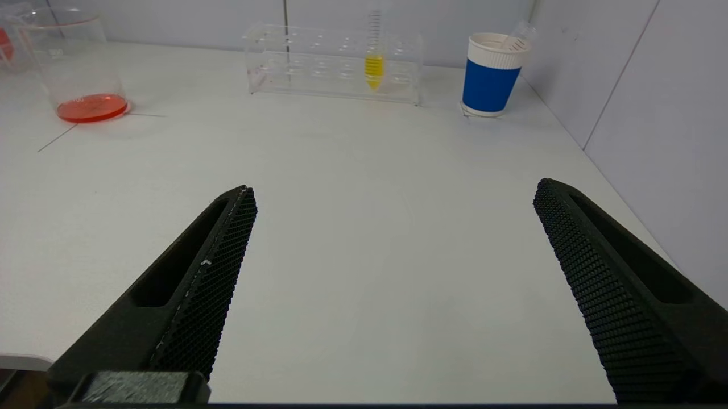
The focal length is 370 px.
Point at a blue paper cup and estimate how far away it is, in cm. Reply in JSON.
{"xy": [493, 66], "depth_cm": 45.1}
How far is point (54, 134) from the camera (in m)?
0.397
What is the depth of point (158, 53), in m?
0.616
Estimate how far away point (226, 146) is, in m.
0.400
